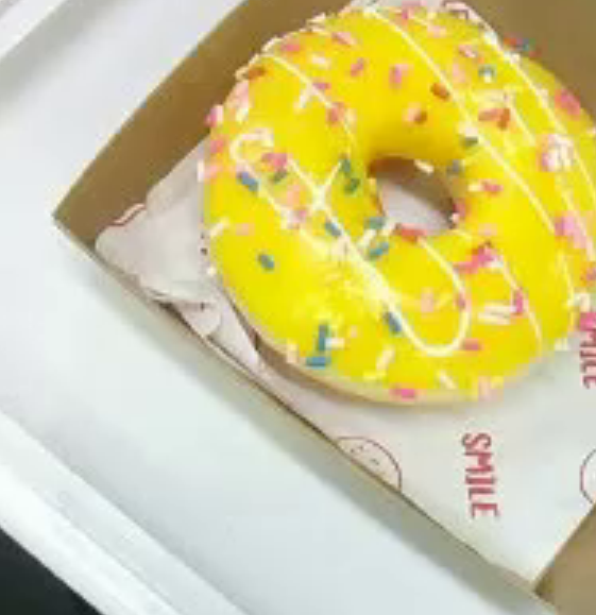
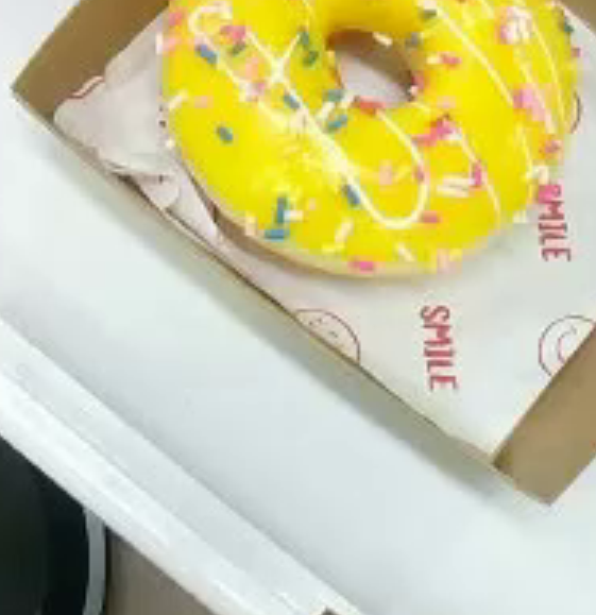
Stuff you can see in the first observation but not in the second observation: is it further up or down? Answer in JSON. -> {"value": "up"}
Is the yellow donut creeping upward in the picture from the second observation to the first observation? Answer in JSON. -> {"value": "no"}
